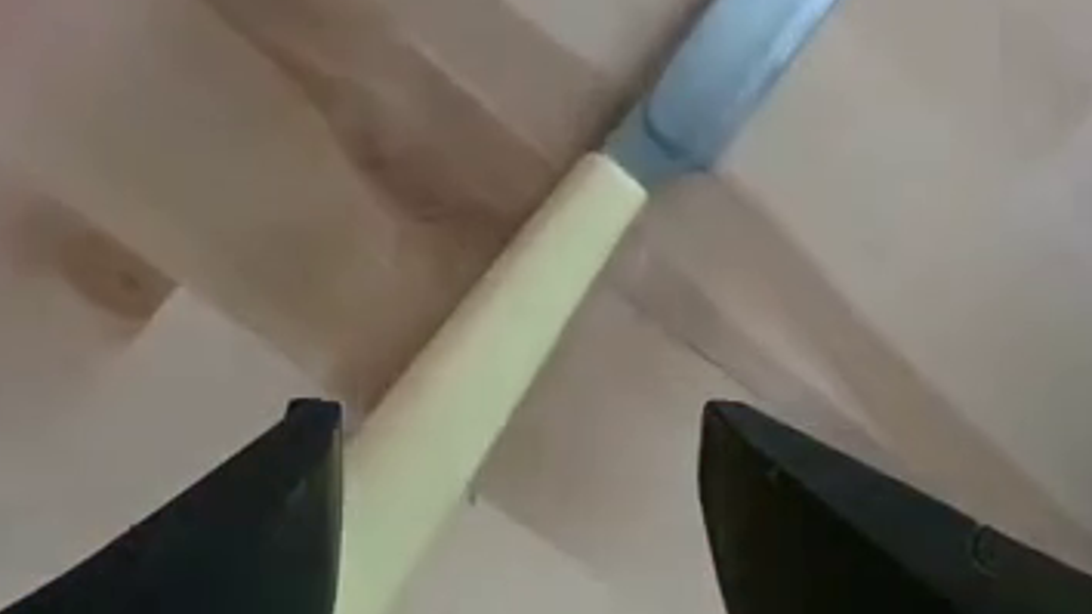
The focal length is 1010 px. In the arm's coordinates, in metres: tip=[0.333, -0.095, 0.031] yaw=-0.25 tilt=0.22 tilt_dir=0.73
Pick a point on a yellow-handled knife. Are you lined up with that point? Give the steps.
Yellow-handled knife: pixel (488, 353)
Where the gripper would land: (496, 373)
Error right in the picture ≈ -0.001 m
Error up in the picture ≈ 0.003 m
Picture right, in the arm's axes = (cos(yaw), sin(yaw)) = (cos(-0.25), sin(-0.25)) = (0.969, -0.247)
Picture up, in the arm's axes = (-sin(yaw), cos(yaw)) = (0.247, 0.969)
Move = error right × picture right + error up × picture up = -0.001 × (0.969, -0.247) + 0.003 × (0.247, 0.969) = (0.000, 0.003) m
New position = tip + move = (0.333, -0.095) + (0.000, 0.003) = (0.333, -0.092) m
Distance to move = √(0.000² + 0.003²) = 0.003 m
Lined up (within 0.02 m)? 0.003 < 0.02, so yes
